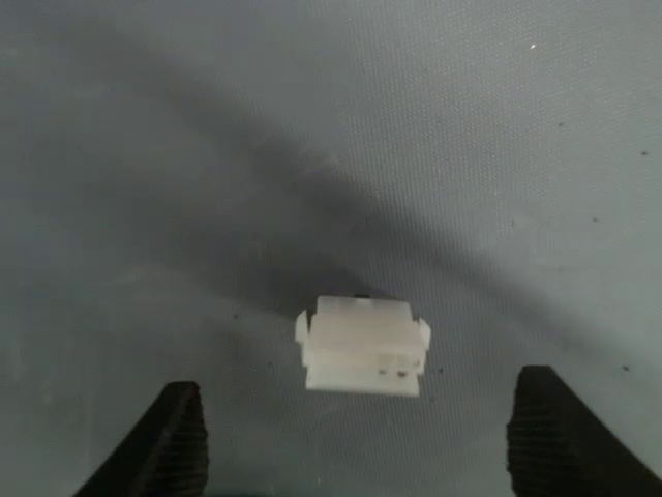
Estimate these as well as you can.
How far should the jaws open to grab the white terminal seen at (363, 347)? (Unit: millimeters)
The white terminal seen at (363, 347): about 30 millimeters.
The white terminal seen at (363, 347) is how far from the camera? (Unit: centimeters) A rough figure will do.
Roughly 13 centimeters.
